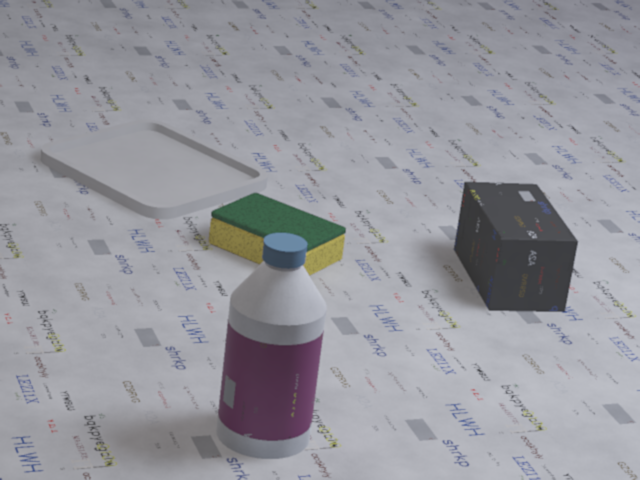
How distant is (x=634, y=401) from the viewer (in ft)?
4.744

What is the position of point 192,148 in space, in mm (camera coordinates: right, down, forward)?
(-124, -89, 1810)

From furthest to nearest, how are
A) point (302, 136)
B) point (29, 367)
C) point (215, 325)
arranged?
1. point (302, 136)
2. point (215, 325)
3. point (29, 367)

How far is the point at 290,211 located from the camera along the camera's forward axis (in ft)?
5.333

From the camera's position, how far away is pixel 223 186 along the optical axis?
68.23 inches

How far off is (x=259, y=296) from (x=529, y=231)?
14.28 inches

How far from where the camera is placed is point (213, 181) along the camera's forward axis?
1.741 m

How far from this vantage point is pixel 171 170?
175.4cm

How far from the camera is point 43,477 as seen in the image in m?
1.250

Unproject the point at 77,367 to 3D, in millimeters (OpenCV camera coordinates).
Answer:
(-182, 96, 1393)

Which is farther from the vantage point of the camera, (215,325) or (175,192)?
(175,192)

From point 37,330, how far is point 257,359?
0.794 feet

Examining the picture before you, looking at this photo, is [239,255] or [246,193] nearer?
[239,255]

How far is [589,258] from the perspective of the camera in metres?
1.686

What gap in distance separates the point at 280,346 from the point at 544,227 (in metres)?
0.377

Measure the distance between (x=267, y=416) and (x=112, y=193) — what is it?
44.9 cm

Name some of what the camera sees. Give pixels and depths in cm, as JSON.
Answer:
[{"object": "box", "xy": [515, 247], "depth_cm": 154.1}, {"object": "sponge", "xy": [271, 216], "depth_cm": 161.1}]

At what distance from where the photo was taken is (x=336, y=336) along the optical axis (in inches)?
58.59
